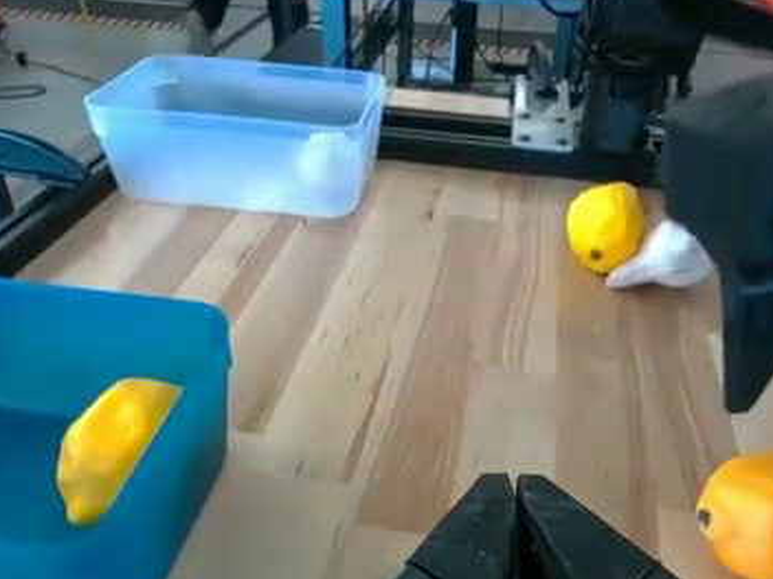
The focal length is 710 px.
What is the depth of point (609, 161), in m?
0.561
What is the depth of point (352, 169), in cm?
47.9
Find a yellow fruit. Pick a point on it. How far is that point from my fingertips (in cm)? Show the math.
Where the fingertips would meet: at (520, 512), depth ≈ 11.0 cm
Yellow fruit: at (117, 444), depth ≈ 25.7 cm
Ahead = object depth − fingertip depth = 25.7 − 11.0 = 14.7 cm
Right of the fingertips ≈ -13.2 cm
Down from the fingertips ≈ 0.1 cm
Distance = √(ahead² + right² + down²) = √(14.7² + (-13.2)² + 0.1²) = 19.8 cm
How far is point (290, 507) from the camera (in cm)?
29.6
